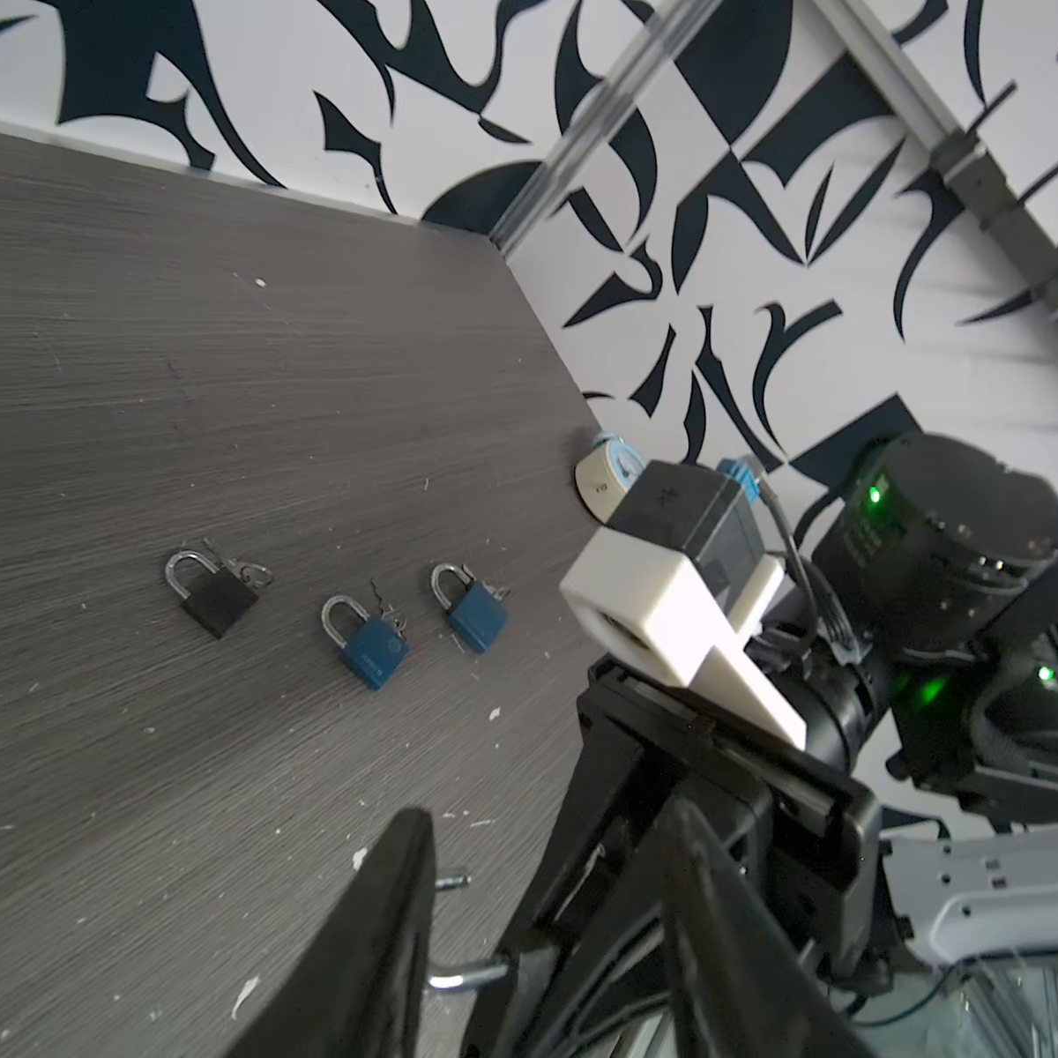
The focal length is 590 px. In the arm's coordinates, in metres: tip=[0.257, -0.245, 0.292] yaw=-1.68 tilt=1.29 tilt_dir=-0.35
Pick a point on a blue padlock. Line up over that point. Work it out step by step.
Blue padlock: pixel (375, 651)
Where the gripper would land: (126, 1003)
Gap right in the image ≈ 0.074 m
Gap up in the image ≈ 0.175 m
Image right, in the arm's axes = (cos(yaw), sin(yaw)) = (cos(-1.68), sin(-1.68)) = (-0.109, -0.994)
Image up, in the arm's axes = (-sin(yaw), cos(yaw)) = (0.994, -0.109)
Move = gap right * image right + gap up * image up = 0.074 * (-0.109, -0.994) + 0.175 * (0.994, -0.109) = (0.166, -0.093) m
New position = tip + move = (0.257, -0.245) + (0.166, -0.093) = (0.423, -0.338) m
Distance to move = sqrt(0.166^2 + (-0.093)^2) = 0.190 m
Lined up already (within 0.02 m)? 0.190 >= 0.02, so no
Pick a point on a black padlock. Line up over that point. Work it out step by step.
Black padlock: pixel (222, 597)
Where the gripper would land: (126, 1003)
Gap right in the image ≈ -0.024 m (as if seen from straight overhead; perspective puts the point's pixel right of the landing spot)
Gap up in the image ≈ 0.175 m
Image right, in the arm's axes = (cos(yaw), sin(yaw)) = (cos(-1.68), sin(-1.68)) = (-0.109, -0.994)
Image up, in the arm's axes = (-sin(yaw), cos(yaw)) = (0.994, -0.109)
Move = gap right * image right + gap up * image up = -0.024 * (-0.109, -0.994) + 0.175 * (0.994, -0.109) = (0.177, 0.005) m
New position = tip + move = (0.257, -0.245) + (0.177, 0.005) = (0.434, -0.240) m
Distance to move = sqrt(0.177^2 + 0.005^2) = 0.177 m
Lined up already (within 0.02 m)? 0.177 >= 0.02, so no
